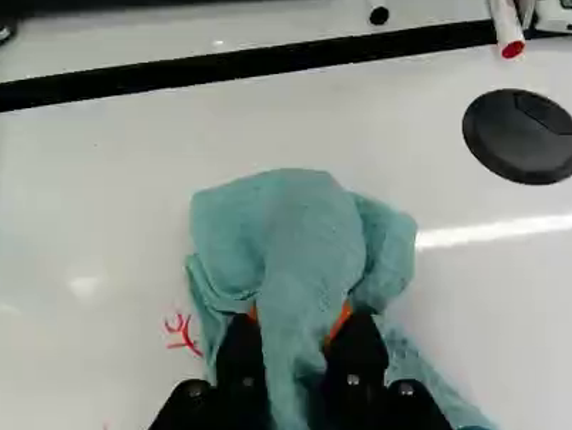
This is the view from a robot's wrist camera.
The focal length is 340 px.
**What's the distance from my viewpoint to point 177,319? Answer in centimeters.**
As far as I can tell, point 177,319 is 20.8 centimetres from the camera.

**Identify whichever of point 457,274 and point 370,155 lies farther from the camera.**
Comparing point 457,274 with point 370,155, the object at greater depth is point 370,155.

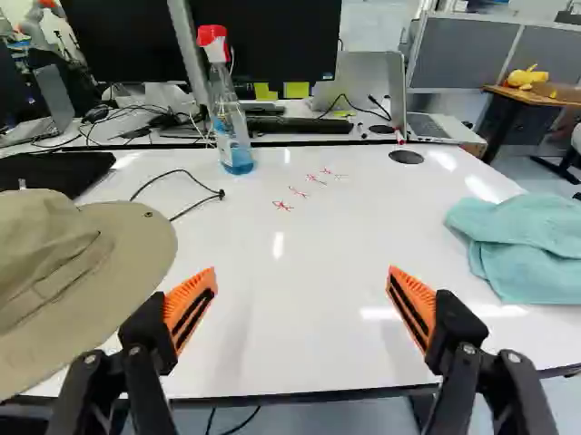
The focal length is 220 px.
**What's the distance from my viewpoint to the spray bottle at 231,137? Answer in centimeters.**
As far as I can tell, the spray bottle at 231,137 is 43.0 centimetres from the camera.

**Identify whichever of point 408,376 and point 476,56 lies farther from the camera.**
Comparing point 408,376 with point 476,56, the object at greater depth is point 476,56.

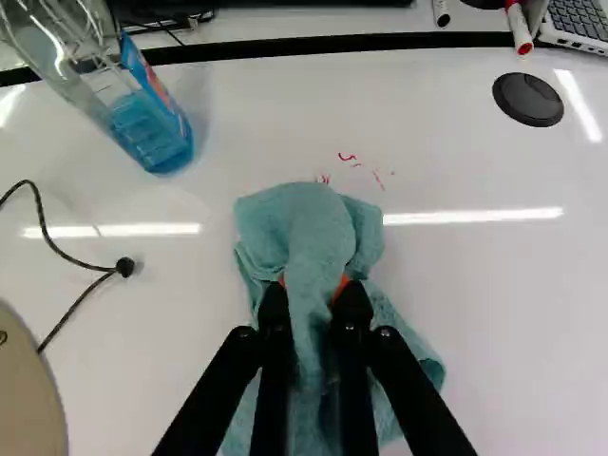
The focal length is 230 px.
**What's the distance from my viewpoint to point 278,312? Answer in centimeters.**
As far as I can tell, point 278,312 is 12.2 centimetres from the camera.

**Identify whichever of the blue label at 152,82 and the green towel at 317,222 lies farther from the camera.**
Comparing the blue label at 152,82 with the green towel at 317,222, the object at greater depth is the blue label.

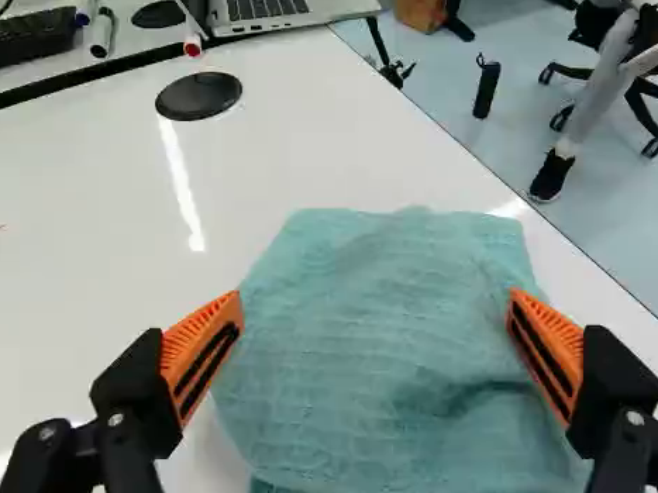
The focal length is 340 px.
**What's the distance from my viewpoint to the round black cover at 199,96? Answer in centimeters.**
As far as I can tell, the round black cover at 199,96 is 36.9 centimetres from the camera.

**Identify whichever of point 429,161 and the green towel at 388,352 lies farther from the camera.**
Comparing point 429,161 with the green towel at 388,352, the object at greater depth is point 429,161.

